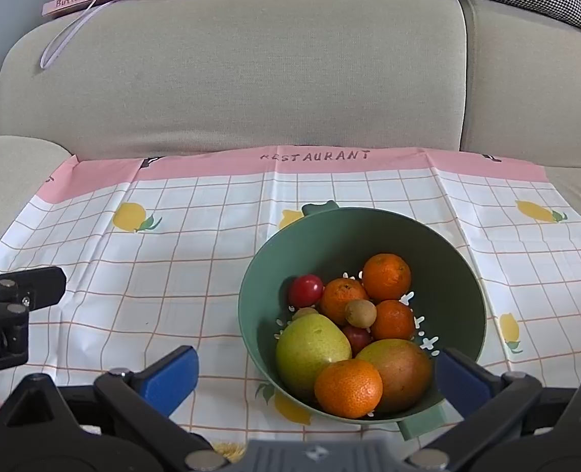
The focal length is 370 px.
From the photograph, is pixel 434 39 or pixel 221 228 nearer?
pixel 221 228

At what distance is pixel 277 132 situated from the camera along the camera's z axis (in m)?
0.627

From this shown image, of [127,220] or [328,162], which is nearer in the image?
[127,220]

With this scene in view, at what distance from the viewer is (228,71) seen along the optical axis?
590 mm

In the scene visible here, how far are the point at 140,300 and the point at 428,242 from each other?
0.985 feet

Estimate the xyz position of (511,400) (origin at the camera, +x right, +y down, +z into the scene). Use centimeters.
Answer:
(4.9, 3.6, 6.9)

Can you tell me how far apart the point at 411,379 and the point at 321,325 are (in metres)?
0.083

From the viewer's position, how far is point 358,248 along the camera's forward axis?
37.0cm

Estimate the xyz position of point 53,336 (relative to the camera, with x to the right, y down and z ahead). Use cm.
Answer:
(-26.3, 10.4, 35.0)

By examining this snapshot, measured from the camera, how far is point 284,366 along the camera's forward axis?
0.286m

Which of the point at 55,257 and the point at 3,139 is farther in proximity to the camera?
the point at 3,139

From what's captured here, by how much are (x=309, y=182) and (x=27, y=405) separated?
480 millimetres

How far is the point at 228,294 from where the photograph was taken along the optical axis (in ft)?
1.273

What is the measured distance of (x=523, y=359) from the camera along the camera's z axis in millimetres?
309

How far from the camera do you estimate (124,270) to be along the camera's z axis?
1.374 feet

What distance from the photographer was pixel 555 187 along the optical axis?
1.690 feet

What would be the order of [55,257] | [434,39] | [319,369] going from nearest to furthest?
[319,369] < [55,257] < [434,39]

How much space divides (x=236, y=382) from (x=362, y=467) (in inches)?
11.22

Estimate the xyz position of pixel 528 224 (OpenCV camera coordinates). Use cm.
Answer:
(31.7, -1.9, 44.0)

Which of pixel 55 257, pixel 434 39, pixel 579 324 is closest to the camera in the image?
pixel 579 324

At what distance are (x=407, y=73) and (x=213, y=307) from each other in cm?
48.1

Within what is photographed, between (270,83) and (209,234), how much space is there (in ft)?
0.961

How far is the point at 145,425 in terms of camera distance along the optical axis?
0.215 ft
